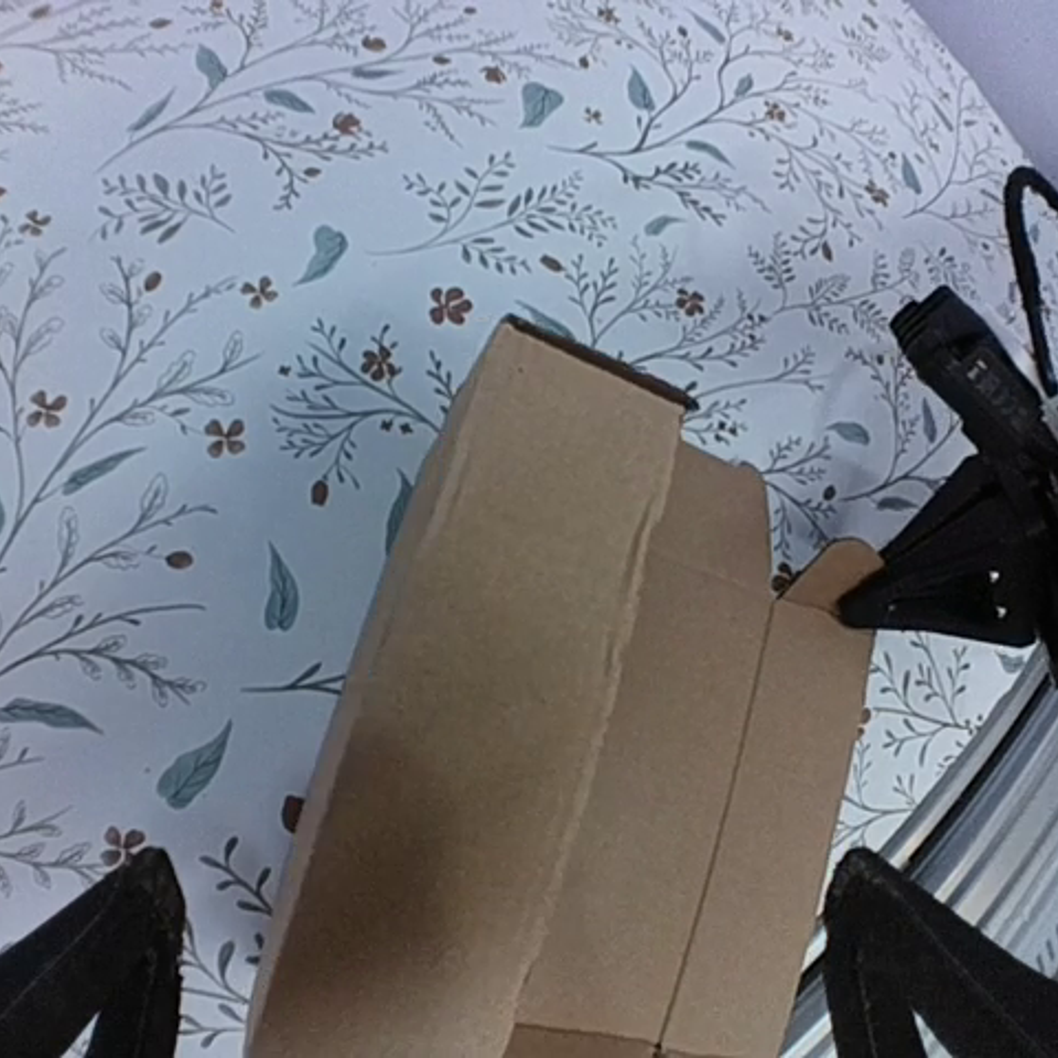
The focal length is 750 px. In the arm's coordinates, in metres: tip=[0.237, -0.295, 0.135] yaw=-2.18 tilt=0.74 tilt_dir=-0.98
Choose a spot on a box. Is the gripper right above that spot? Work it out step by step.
Box: at (468, 847)
Going straight down, the gripper lands at: (444, 859)
Offset right in the picture ≈ 0.004 m
Offset up in the picture ≈ 0.001 m
Picture right, in the arm's axes = (cos(yaw), sin(yaw)) = (cos(-2.18), sin(-2.18)) = (-0.572, -0.820)
Picture up, in the arm's axes = (-sin(yaw), cos(yaw)) = (0.820, -0.572)
Move = offset right · picture right + offset up · picture up = 0.004 · (-0.572, -0.820) + 0.001 · (0.820, -0.572) = (-0.001, -0.004) m
New position = tip + move = (0.237, -0.295) + (-0.001, -0.004) = (0.236, -0.299) m
Length of the move = √((-0.001)² + (-0.004)²) = 0.004 m
Lined up (within 0.02 m)? 0.004 < 0.02, so yes
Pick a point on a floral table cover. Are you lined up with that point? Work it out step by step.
Floral table cover: at (164, 270)
Going straight down, the gripper lands at: (444, 859)
Offset right in the picture ≈ -0.082 m
Offset up in the picture ≈ 0.170 m
Picture right, in the arm's axes = (cos(yaw), sin(yaw)) = (cos(-2.18), sin(-2.18)) = (-0.572, -0.820)
Picture up, in the arm's axes = (-sin(yaw), cos(yaw)) = (0.820, -0.572)
Move = offset right · picture right + offset up · picture up = -0.082 · (-0.572, -0.820) + 0.170 · (0.820, -0.572) = (0.186, -0.030) m
New position = tip + move = (0.237, -0.295) + (0.186, -0.030) = (0.423, -0.325) m
Length of the move = √(0.186² + (-0.030)²) = 0.188 m
Lined up (within 0.02 m)? 0.188 ≥ 0.02, so no
